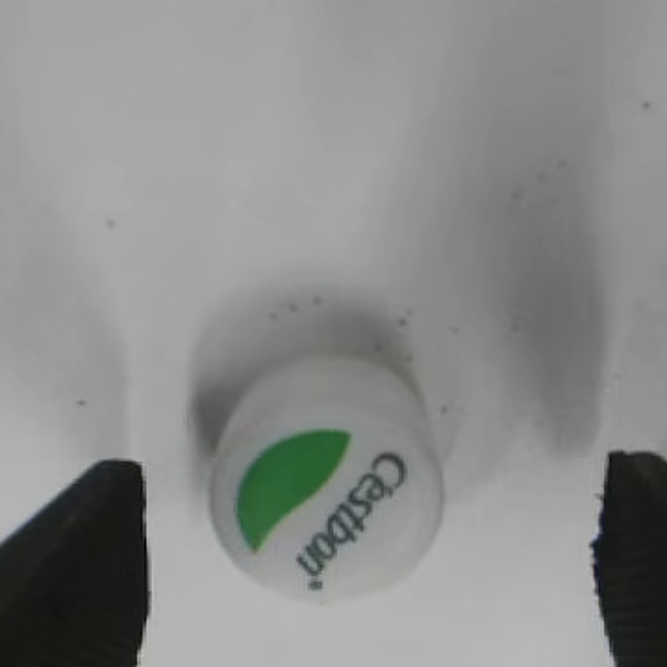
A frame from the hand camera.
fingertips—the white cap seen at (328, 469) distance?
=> About 1.2 centimetres from the white cap seen at (328, 469).
